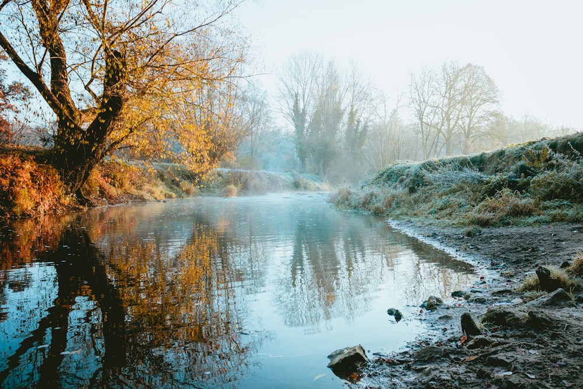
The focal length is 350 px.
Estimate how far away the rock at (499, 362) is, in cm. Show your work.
Edges: (485, 360), (511, 362)
True size ~ 16.2 cm
Size in the image = sqrt((511 - 485)**2 + (362 - 360)**2) = 26 px
Distance = focal length * true size / size in the image = 350 * 16.2 / 26 = 218.1 cm
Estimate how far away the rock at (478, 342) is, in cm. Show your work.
Edges: (465, 345), (490, 340)
True size ~ 18.4 cm
Size in the image = sqrt((490 - 465)**2 + (345 - 340)**2) = 25 px
Distance = focal length * true size / size in the image = 350 * 18.4 / 25 = 257.6 cm
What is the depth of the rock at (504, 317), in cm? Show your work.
Edges: (484, 313), (527, 320)
True size ~ 34.8 cm
Size in the image = sqrt((527 - 484)**2 + (320 - 313)**2) = 44 px
Distance = focal length * true size / size in the image = 350 * 34.8 / 44 = 276.8 cm
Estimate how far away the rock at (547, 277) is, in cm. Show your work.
Edges: (539, 266), (551, 292)
True size ~ 28.0 cm
Size in the image = sqrt((551 - 539)**2 + (292 - 266)**2) = 29 px
Distance = focal length * true size / size in the image = 350 * 28.0 / 29 = 337.9 cm
